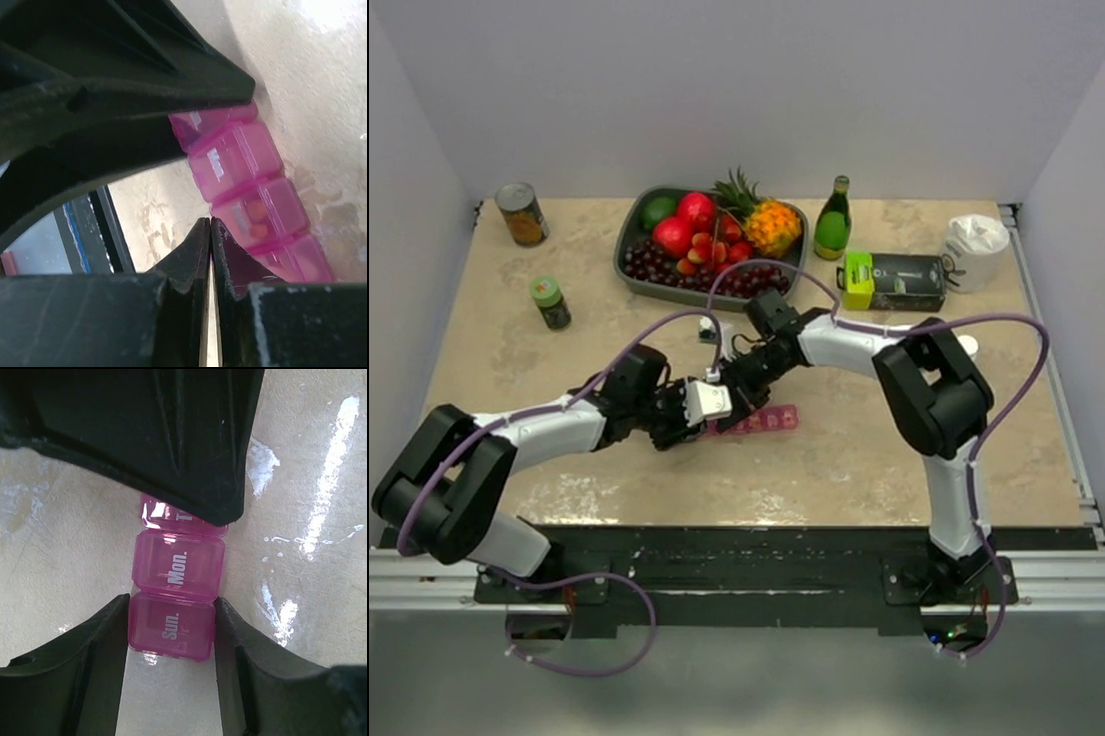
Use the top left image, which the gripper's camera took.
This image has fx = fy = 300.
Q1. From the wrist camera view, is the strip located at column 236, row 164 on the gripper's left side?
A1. no

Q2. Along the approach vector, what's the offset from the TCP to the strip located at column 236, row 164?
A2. ~1.3 centimeters

